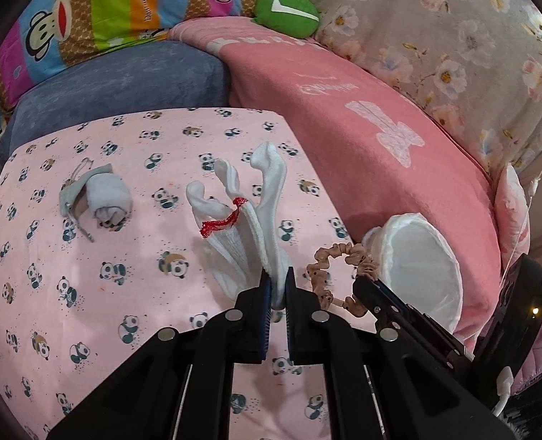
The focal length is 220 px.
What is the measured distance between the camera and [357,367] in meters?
0.05

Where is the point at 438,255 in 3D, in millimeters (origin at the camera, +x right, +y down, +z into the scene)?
(354, 76, 366)

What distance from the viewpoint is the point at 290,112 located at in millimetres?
480

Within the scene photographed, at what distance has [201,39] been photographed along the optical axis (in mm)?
547

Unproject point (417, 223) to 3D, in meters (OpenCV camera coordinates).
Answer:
(0.283, 0.008, 0.361)

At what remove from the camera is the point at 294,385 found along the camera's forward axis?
0.18m

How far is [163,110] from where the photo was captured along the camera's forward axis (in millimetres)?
343

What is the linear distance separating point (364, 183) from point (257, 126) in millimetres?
249

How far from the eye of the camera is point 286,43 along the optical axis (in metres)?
0.65

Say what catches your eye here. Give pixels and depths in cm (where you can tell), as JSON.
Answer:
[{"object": "pink blanket", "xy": [347, 126], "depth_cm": 41.3}, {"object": "white socks", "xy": [243, 212]}, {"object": "panda sheet", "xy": [96, 269], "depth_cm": 18.5}]

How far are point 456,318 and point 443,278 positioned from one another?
11.0 centimetres

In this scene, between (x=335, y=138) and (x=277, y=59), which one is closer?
(x=335, y=138)

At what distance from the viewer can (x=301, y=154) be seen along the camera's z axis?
37.5cm

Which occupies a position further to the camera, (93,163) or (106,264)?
(93,163)

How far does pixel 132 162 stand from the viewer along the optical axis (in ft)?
0.87

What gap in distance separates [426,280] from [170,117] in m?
0.62

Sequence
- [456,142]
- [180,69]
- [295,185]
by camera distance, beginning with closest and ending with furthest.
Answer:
[295,185]
[180,69]
[456,142]

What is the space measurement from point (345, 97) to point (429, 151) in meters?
0.30
